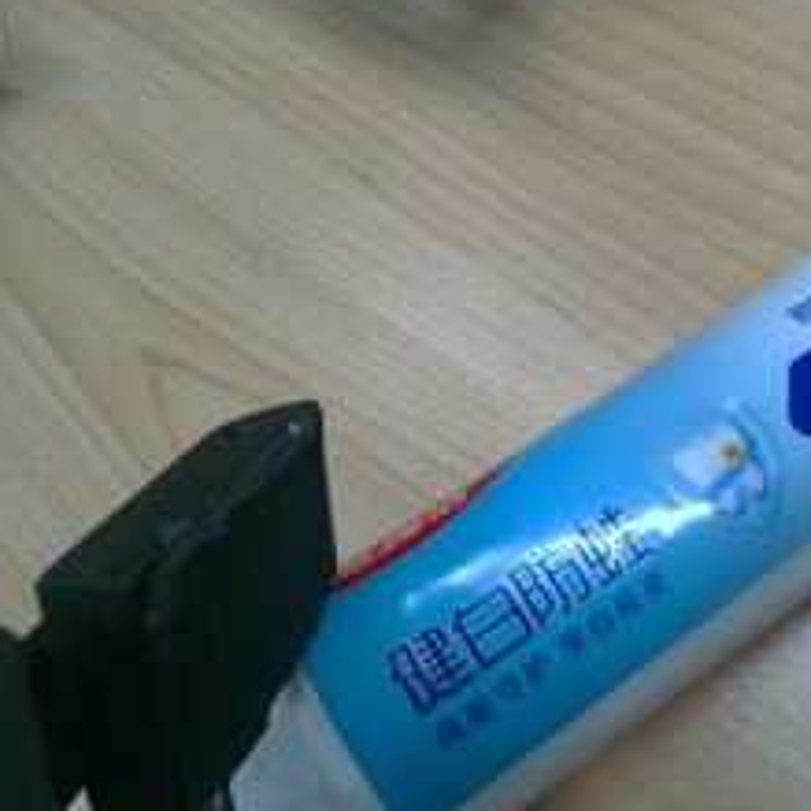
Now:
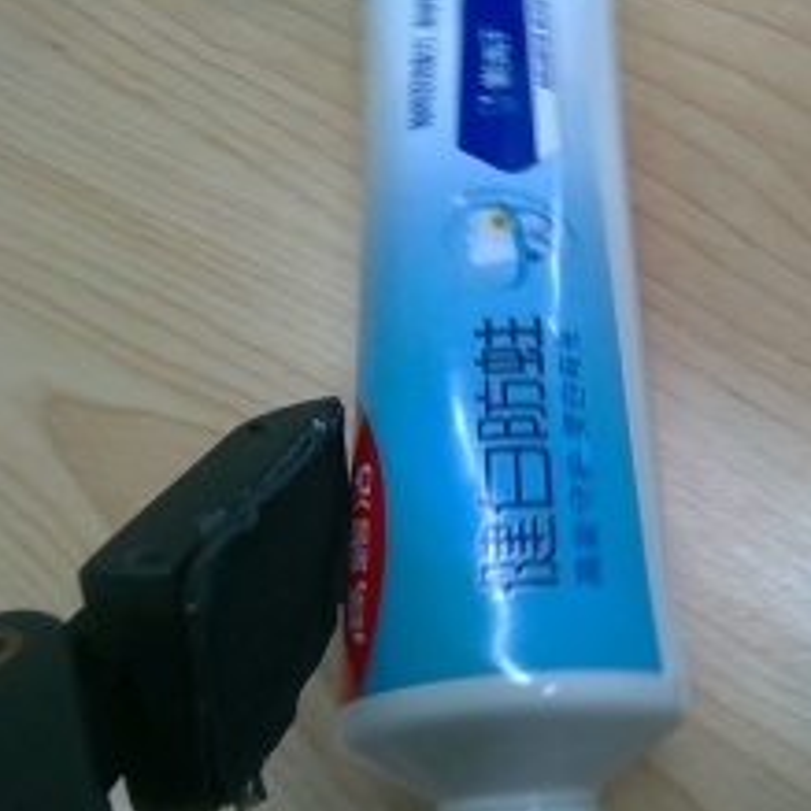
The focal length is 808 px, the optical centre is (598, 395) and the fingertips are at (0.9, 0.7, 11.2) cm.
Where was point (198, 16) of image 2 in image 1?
[510, 157]
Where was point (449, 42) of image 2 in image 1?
out of view
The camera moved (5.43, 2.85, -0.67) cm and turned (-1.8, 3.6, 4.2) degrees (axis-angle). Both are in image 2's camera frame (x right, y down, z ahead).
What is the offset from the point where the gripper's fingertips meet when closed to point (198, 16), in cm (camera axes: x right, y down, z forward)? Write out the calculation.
Match in image 1: (510, 157)
Lens distortion: small
With the camera's turn undone = (510, 157) rotated by (1.8, -3.6, -4.2) degrees = (439, 136)
Shift in x = 439 - 198 = 241 px
Pixels from centre = 439 - 598 = -159 px
Depth = (focal length · move right - pixels from centre · move ahead) / shift = (808 · 5.43 - (-159) · (-0.67)) / 241 = (4387.44 - 106.53) / 241 = 4280.91 / 241 = 17.8 cm
Right of the camera = (x - centre x) · depth / focal length = (198 - 598) · 17.8 / 808 = -8.8 cm
Down from the camera = (y - centre y) · depth / focal length = (16 - 395) · 17.8 / 808 = -8.3 cm
From the fingertips = (right, down, depth) - fingertips = (-8.8, -8.3, 17.8) - (0.9, 0.7, 11.2) = (-9.7, -9.0, 6.6) cm
Between the fingers? no
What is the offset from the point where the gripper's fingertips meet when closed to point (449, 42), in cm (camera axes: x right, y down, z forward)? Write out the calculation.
Match in image 1: out of view, so can't triangulate
Depth ≈ 12.0 cm
Right of the camera = (x - centre x) · depth / focal length = (449 - 598) · 12.0 / 808 = -2.2 cm
Down from the camera = (y - centre y) · depth / focal length = (42 - 395) · 12.0 / 808 = -5.2 cm
From the fingertips = (right, down, depth) - fingertips = (-2.2, -5.2, 12.0) - (0.9, 0.7, 11.2) = (-3.1, -5.9, 0.8) cm
Between the fingers? no
